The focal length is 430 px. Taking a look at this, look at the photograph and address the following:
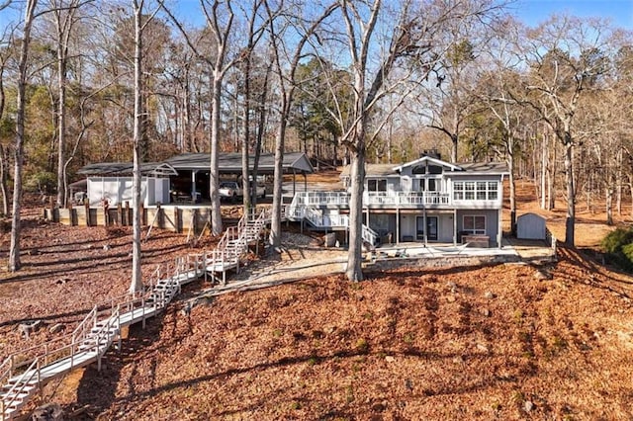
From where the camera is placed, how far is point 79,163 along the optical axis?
36.8 m

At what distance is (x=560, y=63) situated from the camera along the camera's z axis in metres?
24.3

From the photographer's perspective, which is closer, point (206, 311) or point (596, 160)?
point (206, 311)

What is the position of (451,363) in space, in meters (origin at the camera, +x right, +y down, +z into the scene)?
(3.65, 4.13, 11.58)

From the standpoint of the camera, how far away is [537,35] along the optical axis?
22844mm

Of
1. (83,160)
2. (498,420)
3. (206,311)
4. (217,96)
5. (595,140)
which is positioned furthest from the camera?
(83,160)

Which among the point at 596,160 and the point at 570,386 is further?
the point at 596,160

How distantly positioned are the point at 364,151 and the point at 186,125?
105 ft

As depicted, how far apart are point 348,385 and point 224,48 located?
51.6 ft

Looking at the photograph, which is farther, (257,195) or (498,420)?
(257,195)

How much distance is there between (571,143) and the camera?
22.6 m

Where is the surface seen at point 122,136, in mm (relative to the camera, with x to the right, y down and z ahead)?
(-16376, -6209, 36094)

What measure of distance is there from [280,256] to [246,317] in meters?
5.47

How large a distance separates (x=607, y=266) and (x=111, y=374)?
22.2 meters

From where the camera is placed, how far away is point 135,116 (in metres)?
14.4

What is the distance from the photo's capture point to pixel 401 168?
74.4 feet

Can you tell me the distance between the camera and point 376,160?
182 feet

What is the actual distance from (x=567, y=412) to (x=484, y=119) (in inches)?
1244

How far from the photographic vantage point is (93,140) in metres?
37.5

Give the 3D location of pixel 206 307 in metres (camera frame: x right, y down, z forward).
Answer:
(-3.55, 3.13, 13.77)

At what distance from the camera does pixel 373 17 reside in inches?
582

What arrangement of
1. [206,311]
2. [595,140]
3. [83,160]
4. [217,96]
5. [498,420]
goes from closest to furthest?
1. [498,420]
2. [206,311]
3. [217,96]
4. [595,140]
5. [83,160]

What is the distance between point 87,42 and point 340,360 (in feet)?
101
